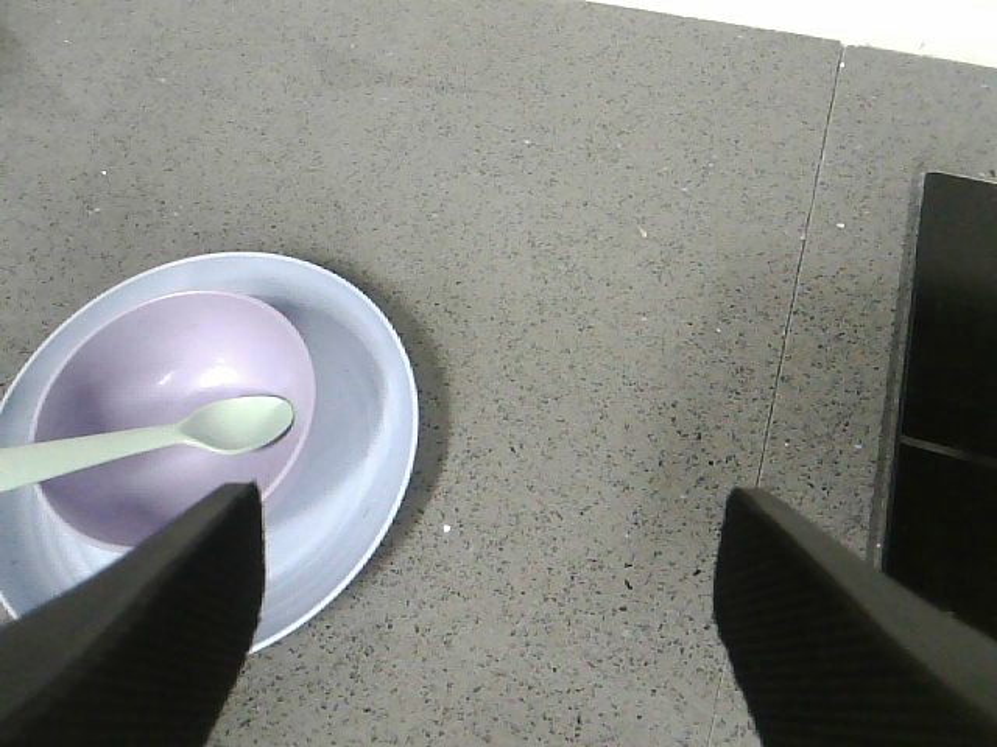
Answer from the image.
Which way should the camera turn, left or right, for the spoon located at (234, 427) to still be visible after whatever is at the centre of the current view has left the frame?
left
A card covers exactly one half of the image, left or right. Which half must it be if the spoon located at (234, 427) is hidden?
left
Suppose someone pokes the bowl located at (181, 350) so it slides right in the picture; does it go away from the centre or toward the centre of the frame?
toward the centre
